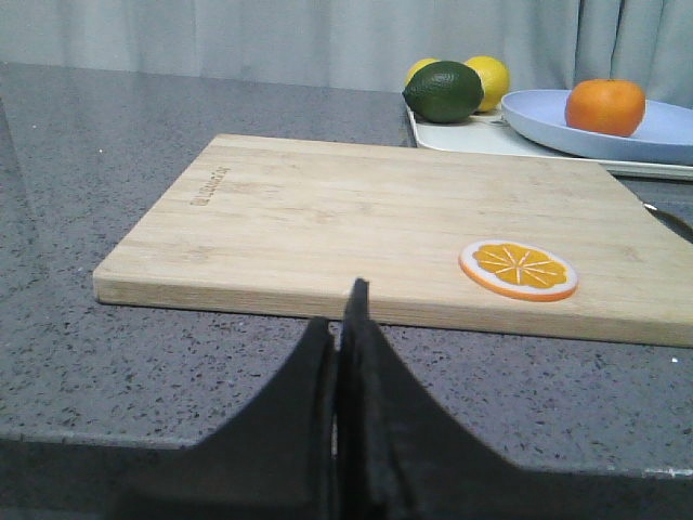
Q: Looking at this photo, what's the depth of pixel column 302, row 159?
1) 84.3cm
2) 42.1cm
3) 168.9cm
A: 2) 42.1cm
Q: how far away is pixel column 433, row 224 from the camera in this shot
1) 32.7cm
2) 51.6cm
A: 1) 32.7cm
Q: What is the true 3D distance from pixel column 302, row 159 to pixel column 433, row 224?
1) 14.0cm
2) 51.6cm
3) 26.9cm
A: 1) 14.0cm
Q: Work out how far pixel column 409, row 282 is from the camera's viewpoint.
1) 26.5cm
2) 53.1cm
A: 1) 26.5cm
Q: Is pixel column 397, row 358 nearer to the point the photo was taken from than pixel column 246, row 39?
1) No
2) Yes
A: 2) Yes
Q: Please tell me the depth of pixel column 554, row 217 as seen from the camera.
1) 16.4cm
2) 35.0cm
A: 2) 35.0cm
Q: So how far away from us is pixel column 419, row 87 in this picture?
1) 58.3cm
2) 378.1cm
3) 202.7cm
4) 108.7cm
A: 1) 58.3cm
